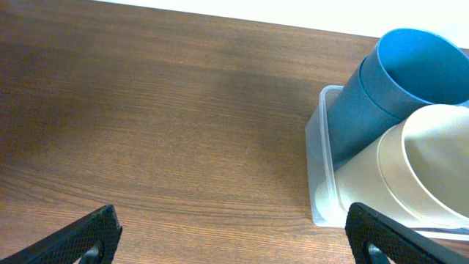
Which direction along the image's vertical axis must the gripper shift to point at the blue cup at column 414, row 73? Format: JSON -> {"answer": "up"}
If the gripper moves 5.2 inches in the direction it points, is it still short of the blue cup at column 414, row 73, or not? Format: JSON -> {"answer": true}
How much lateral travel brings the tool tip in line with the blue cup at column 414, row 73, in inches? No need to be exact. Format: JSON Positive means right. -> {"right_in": 8}
